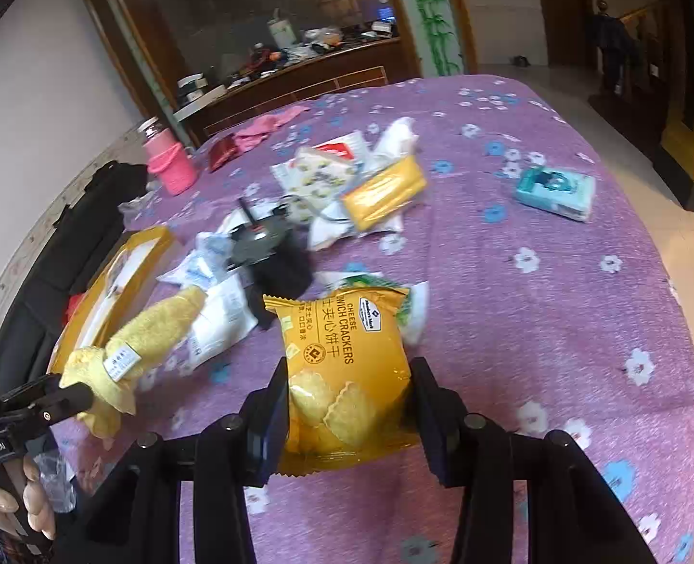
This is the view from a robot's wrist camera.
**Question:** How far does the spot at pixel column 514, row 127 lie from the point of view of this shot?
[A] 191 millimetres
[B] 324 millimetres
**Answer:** [B] 324 millimetres

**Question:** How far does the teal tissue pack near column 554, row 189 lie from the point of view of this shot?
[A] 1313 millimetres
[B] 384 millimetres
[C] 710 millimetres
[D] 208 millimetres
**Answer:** [D] 208 millimetres

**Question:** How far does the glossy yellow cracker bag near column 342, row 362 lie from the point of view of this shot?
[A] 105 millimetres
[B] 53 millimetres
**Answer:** [A] 105 millimetres

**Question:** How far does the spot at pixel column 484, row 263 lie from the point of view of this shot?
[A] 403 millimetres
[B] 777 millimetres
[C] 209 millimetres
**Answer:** [C] 209 millimetres

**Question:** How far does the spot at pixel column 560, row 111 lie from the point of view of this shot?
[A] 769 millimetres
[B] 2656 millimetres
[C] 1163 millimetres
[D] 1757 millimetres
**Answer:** [D] 1757 millimetres

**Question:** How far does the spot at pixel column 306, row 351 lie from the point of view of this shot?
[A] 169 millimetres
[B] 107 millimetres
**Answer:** [B] 107 millimetres

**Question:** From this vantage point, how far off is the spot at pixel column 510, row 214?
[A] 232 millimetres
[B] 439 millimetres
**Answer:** [A] 232 millimetres

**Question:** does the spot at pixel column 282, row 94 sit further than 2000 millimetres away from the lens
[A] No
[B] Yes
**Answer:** [A] No

